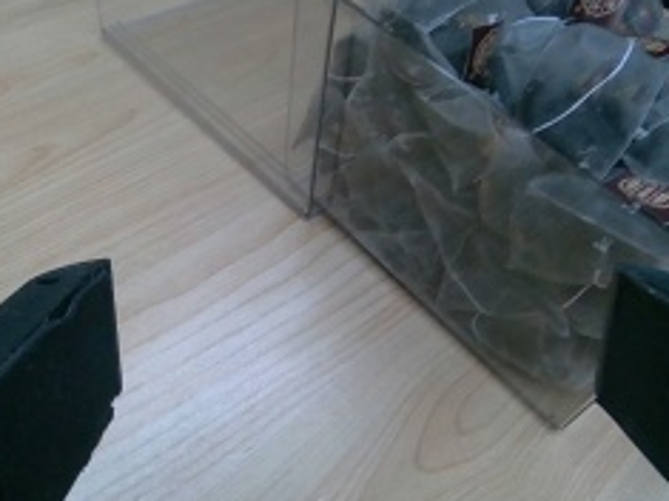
Find any tea bags. Give the pixel, then the depth in centimeters. If something is missing from the image, reply "n/a".
582,103, 19 cm
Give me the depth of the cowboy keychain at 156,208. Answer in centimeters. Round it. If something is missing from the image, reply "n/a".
n/a
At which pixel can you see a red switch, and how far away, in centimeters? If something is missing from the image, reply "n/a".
n/a
Point to any box, then give the depth in centimeters. If something is missing from the image, reply "n/a".
380,89, 21 cm
